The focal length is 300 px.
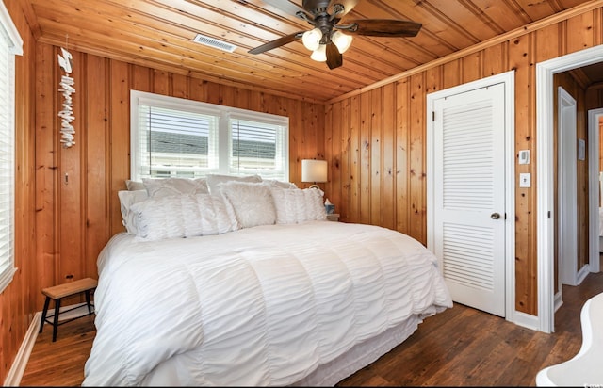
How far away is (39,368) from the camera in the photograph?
185 centimetres

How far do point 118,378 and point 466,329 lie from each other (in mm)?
2421

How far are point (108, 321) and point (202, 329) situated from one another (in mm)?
413

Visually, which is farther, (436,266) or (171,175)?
(171,175)

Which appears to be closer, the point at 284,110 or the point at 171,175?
the point at 171,175

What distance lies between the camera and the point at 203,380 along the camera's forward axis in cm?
102

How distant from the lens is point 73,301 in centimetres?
270

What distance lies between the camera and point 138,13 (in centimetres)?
218

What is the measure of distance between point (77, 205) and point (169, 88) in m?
1.48

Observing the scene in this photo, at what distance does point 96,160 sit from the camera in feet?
9.20

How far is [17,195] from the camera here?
190 cm

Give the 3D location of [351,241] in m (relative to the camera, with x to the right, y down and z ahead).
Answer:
(0.34, 0.32, 2.02)

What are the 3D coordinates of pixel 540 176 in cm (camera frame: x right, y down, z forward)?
(189, -14, 235)

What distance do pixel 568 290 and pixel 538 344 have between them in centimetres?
172

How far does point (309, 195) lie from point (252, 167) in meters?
0.99

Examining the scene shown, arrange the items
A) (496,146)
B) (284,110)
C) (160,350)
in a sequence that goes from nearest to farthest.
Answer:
(160,350) < (496,146) < (284,110)

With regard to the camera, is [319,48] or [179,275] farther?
[319,48]

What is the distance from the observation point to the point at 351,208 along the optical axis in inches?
163

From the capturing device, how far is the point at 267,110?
3.96 m

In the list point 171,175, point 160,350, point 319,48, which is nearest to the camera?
point 160,350

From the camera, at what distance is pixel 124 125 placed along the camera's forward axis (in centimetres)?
296

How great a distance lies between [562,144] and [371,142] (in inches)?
83.6

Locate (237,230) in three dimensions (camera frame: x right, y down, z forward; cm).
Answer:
(-55, 31, 255)
